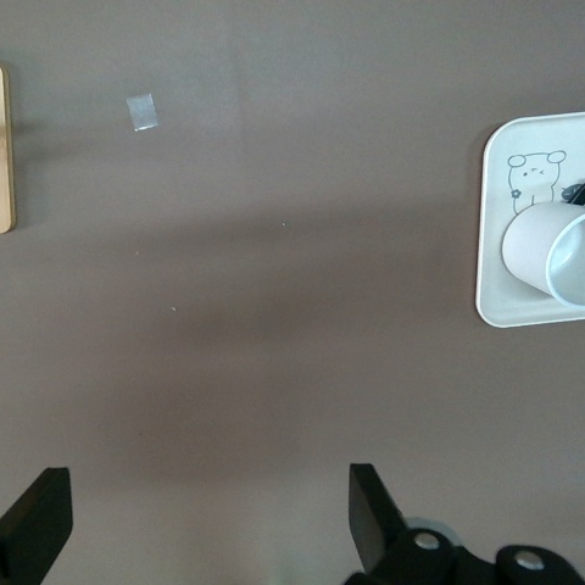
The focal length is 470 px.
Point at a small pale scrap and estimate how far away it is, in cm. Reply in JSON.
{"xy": [139, 106], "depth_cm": 44.8}
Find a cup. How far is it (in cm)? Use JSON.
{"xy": [581, 265], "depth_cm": 49.6}
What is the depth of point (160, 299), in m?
0.507
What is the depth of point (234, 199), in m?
0.478
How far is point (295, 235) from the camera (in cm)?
49.2
